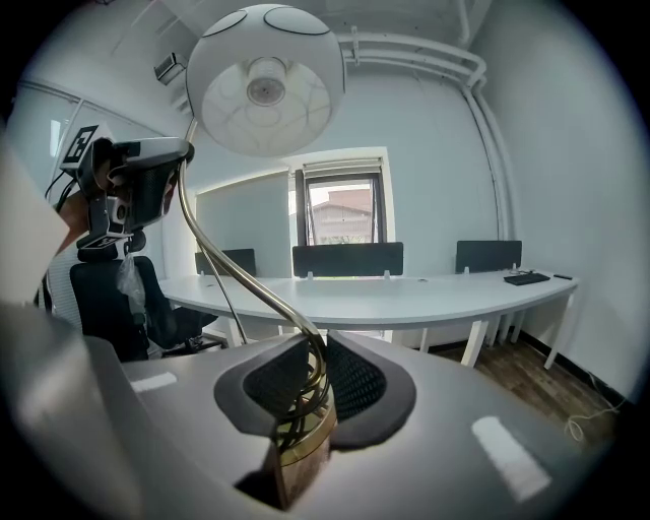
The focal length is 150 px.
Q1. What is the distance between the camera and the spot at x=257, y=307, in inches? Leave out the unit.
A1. 23.9

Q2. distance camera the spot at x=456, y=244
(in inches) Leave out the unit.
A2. 39.4

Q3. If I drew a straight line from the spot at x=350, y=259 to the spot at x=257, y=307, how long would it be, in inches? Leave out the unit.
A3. 26.5

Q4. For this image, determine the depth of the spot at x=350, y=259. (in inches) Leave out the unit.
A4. 41.3

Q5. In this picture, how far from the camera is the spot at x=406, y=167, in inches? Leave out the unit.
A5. 39.0

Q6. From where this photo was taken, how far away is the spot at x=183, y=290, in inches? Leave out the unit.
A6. 32.0

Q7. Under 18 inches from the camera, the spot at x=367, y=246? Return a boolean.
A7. False

